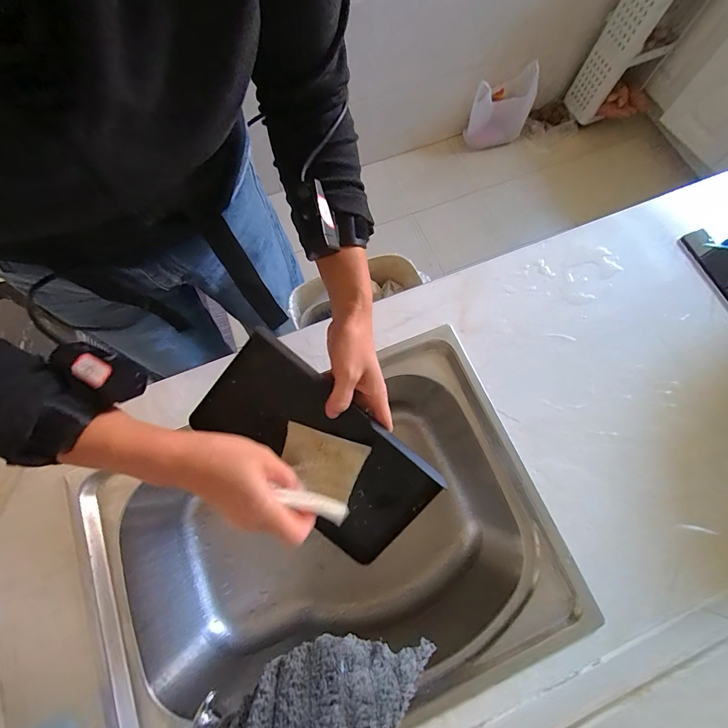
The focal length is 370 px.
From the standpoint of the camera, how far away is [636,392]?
0.538m

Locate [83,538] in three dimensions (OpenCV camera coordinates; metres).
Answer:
(-0.355, 0.222, 0.470)

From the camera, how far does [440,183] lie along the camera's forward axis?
62.56 inches

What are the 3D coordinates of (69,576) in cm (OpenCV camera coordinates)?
(-36.0, 26.0, 45.3)

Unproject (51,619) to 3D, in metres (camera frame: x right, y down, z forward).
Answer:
(-0.365, 0.300, 0.434)

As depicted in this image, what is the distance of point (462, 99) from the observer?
4.559ft

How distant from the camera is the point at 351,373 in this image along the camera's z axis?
0.357 meters

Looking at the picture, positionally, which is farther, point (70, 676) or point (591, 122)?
point (591, 122)

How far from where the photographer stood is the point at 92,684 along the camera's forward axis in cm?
42.0

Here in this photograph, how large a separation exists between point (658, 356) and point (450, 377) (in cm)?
30.8

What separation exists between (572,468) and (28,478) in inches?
28.95

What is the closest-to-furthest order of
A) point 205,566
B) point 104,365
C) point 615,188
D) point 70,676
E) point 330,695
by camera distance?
point 330,695, point 104,365, point 70,676, point 205,566, point 615,188

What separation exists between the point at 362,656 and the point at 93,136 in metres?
0.303

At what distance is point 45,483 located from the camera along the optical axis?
488 mm

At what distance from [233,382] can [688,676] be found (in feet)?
1.836

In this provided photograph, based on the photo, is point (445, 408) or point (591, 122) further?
point (591, 122)

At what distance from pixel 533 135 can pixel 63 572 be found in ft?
6.299

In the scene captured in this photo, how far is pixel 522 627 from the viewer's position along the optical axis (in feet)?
1.539

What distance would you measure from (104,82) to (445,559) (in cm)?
70.9

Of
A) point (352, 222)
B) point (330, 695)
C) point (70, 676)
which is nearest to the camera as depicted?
point (330, 695)

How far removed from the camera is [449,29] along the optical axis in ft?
4.052

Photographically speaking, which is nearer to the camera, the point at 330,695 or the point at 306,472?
the point at 330,695

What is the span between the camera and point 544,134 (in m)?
1.495
